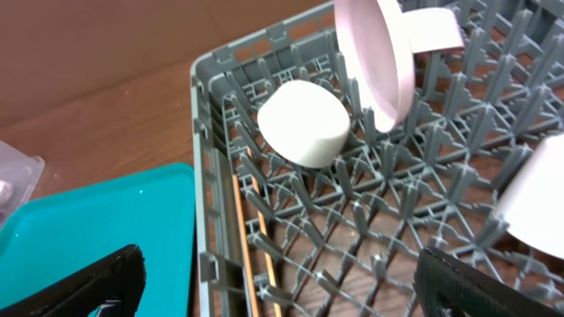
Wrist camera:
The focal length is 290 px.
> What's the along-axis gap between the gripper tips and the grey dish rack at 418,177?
0.235 metres
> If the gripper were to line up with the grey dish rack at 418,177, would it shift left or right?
right
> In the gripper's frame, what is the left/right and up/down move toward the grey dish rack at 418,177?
right: 0.167 metres and down: 0.095 metres
